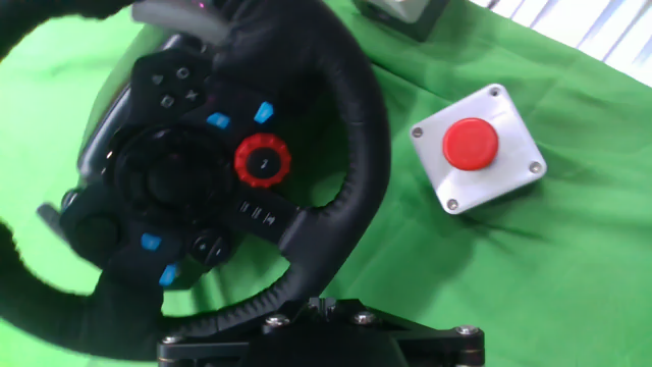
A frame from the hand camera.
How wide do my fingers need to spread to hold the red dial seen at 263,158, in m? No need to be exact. It measures about 0.04 m.
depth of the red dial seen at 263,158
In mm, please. That's 298 mm.
